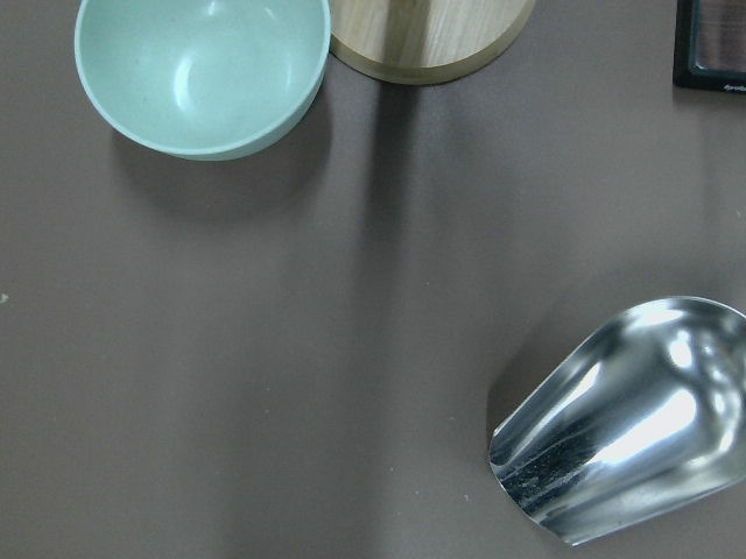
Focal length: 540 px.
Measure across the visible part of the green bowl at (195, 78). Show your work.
True span: about 12.4 cm
Opposite edges: (81, 79), (321, 79)
Apparent span = 321 - 81 = 240 px
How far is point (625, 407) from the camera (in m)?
0.284
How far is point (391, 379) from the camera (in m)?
0.309
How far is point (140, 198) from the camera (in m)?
0.329
